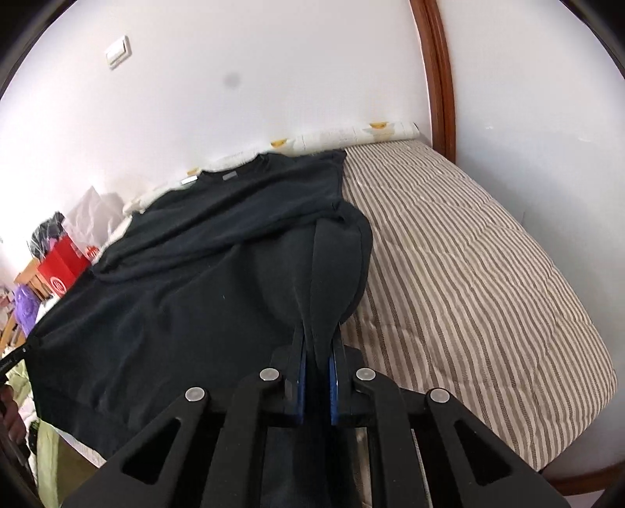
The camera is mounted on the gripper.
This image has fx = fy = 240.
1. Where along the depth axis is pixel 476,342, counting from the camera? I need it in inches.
6 in
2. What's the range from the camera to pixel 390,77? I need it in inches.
18 in
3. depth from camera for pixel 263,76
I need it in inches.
18 in
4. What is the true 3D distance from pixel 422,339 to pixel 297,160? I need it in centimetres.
43 cm
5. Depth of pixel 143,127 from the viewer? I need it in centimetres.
48 cm
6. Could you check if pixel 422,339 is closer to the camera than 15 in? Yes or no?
yes
